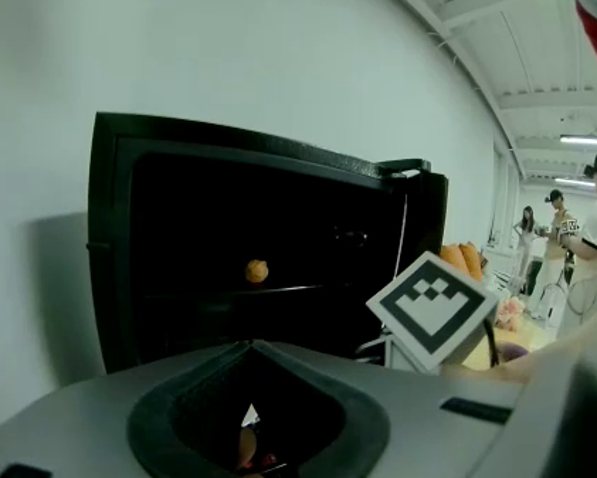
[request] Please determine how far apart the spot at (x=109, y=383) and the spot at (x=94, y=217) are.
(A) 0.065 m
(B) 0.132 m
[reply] B
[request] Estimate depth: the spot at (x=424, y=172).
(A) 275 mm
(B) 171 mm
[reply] A
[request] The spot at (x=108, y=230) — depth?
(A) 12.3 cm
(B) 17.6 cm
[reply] A
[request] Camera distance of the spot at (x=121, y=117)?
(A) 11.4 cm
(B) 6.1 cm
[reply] A
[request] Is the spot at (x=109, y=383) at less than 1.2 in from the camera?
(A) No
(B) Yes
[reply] A
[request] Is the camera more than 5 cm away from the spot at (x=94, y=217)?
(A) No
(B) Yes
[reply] B
